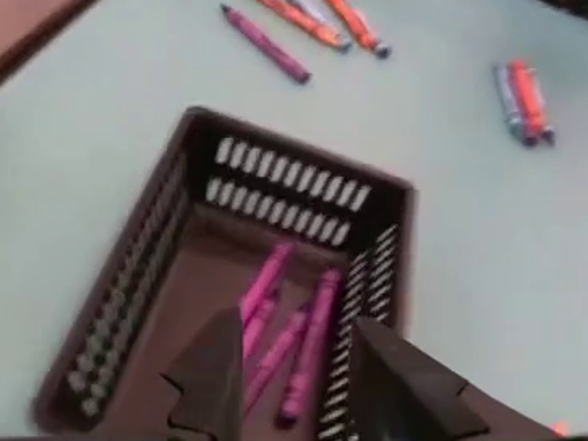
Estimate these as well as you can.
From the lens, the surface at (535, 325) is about 292 mm away.
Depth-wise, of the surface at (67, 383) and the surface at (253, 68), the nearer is the surface at (67, 383).
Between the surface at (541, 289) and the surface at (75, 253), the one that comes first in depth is the surface at (75, 253).
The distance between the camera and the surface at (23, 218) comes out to 239 mm.
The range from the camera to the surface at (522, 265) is 316 mm.
